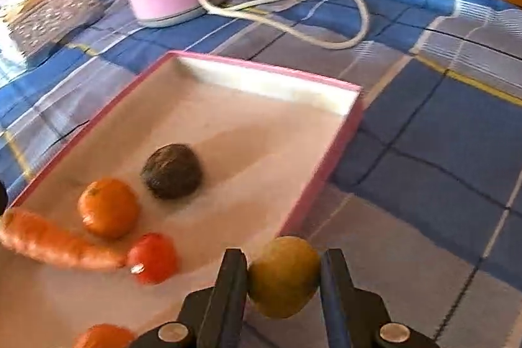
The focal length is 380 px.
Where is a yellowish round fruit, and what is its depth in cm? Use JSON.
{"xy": [285, 272], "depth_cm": 11.4}
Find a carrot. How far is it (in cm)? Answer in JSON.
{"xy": [27, 233], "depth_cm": 20.4}
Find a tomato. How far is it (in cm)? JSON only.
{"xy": [154, 255], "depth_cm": 20.0}
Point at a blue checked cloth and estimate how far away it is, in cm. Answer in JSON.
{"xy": [440, 213], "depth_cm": 22.4}
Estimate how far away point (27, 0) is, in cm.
44.5
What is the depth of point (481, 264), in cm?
19.7
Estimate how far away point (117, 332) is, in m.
0.163
